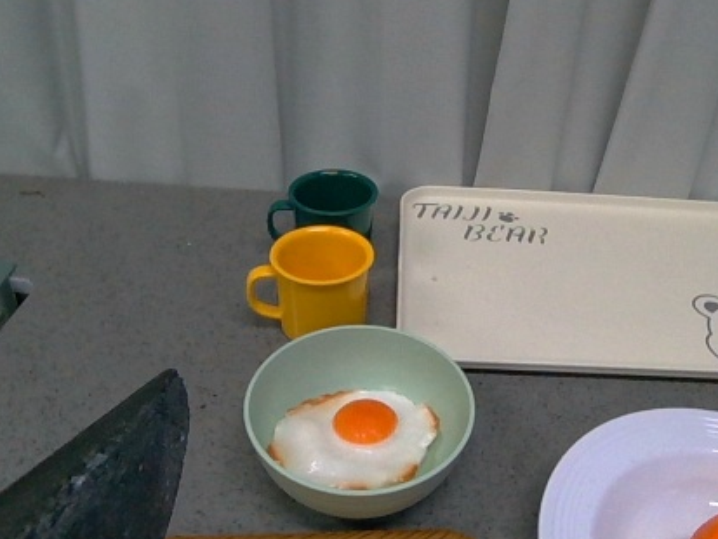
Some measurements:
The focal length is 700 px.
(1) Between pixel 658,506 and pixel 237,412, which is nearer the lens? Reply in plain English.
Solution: The closer one is pixel 658,506.
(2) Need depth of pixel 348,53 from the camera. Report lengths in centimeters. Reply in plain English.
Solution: Maybe 65.9 centimeters.
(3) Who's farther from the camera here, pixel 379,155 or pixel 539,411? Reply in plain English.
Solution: Pixel 379,155 is the farther one.
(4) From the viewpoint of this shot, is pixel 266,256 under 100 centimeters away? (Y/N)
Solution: Y.
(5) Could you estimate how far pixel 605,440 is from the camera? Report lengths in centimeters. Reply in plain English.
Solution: 41.6 centimeters or so.
